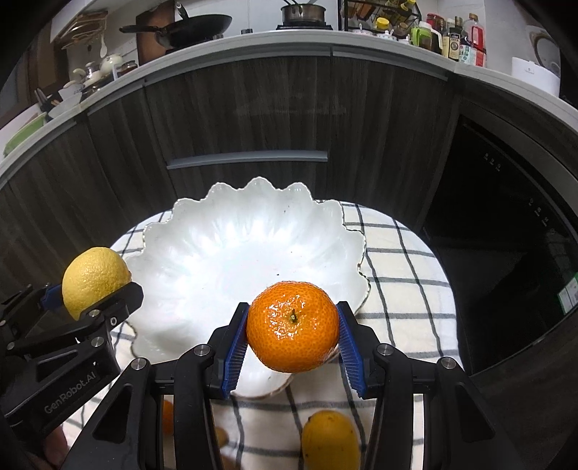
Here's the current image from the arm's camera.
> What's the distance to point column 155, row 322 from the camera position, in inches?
I'd estimate 8.4 in.
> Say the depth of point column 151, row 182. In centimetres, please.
75.3 cm from the camera.
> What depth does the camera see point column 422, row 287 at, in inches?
Around 10.4 in.
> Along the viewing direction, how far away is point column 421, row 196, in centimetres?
The camera is 71.8 cm from point column 421, row 196.
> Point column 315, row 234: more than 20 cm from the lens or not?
yes
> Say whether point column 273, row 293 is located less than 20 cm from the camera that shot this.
yes
